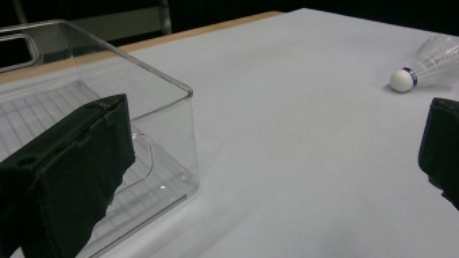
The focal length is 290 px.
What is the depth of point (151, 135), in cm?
16.5
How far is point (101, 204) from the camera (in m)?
0.07
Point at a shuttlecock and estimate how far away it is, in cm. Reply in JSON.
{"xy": [428, 64], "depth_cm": 34.7}
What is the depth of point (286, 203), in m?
0.20
